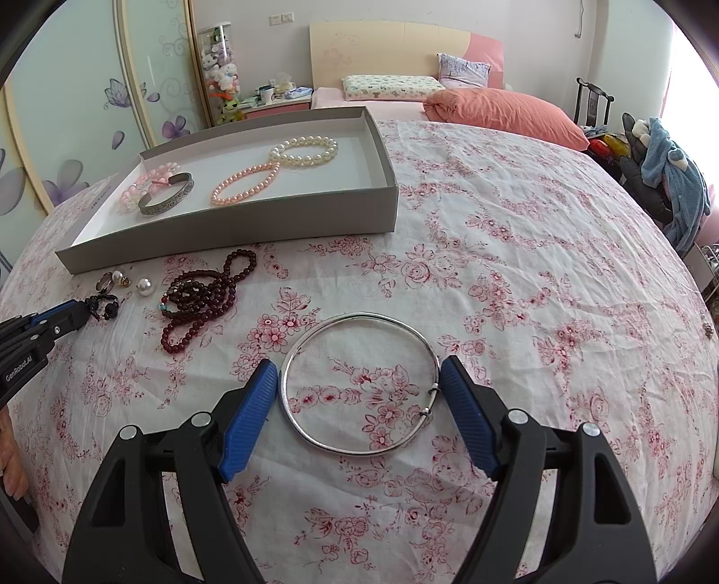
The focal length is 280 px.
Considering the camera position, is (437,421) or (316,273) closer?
(437,421)

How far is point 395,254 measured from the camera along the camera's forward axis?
0.550 feet

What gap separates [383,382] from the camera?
0.119 metres

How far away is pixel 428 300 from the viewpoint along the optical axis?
0.478ft

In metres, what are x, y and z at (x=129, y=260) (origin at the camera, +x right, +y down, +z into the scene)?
(-0.189, -0.026, 0.169)

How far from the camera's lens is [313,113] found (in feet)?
0.917

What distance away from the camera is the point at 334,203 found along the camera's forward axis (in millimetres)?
155

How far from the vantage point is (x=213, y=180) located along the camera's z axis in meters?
0.238

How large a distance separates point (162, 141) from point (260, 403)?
5.996 ft

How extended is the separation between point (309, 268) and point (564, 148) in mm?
489

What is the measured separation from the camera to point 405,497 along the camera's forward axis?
3.42 inches

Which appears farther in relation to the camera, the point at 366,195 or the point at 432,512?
the point at 366,195

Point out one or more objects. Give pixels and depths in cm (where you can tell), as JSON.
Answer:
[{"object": "thin polished silver bangle", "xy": [359, 387]}, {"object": "round worktop", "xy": [517, 252], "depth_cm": 16.9}]

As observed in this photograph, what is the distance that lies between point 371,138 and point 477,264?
17.0 centimetres

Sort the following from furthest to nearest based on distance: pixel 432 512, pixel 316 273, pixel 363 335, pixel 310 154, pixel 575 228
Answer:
1. pixel 310 154
2. pixel 575 228
3. pixel 316 273
4. pixel 363 335
5. pixel 432 512

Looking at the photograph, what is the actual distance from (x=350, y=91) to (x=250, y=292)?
170.4 cm

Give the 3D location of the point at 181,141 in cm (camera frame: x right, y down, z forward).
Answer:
(-23.7, -20.1, 27.4)

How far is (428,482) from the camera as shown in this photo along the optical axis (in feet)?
0.295
